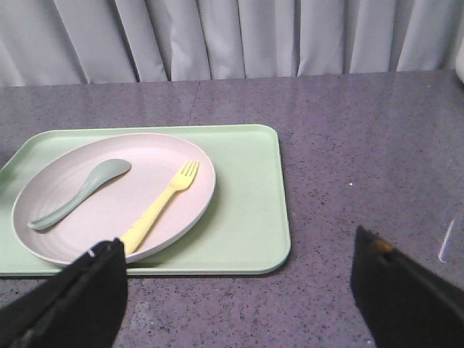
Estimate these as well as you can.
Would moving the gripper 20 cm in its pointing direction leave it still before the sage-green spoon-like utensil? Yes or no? Yes
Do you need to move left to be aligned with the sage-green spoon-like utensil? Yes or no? Yes
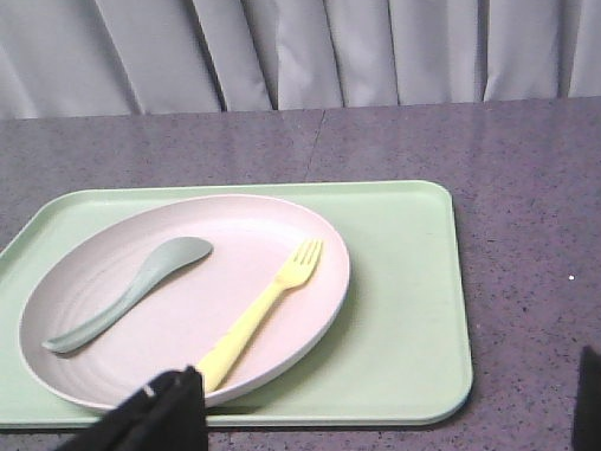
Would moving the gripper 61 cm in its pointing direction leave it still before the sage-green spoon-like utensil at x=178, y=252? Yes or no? No
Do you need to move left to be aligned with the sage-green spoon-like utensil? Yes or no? Yes
